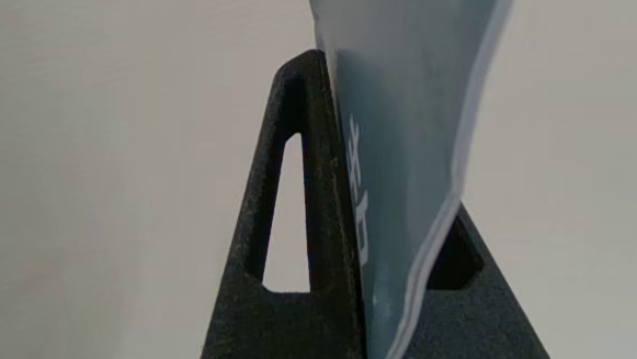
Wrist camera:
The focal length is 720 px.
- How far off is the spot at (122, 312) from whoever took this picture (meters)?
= 0.261
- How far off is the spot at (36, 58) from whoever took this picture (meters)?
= 0.212
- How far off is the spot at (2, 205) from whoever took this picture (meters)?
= 0.221
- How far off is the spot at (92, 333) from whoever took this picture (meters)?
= 0.257
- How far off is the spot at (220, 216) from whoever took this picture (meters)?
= 0.276
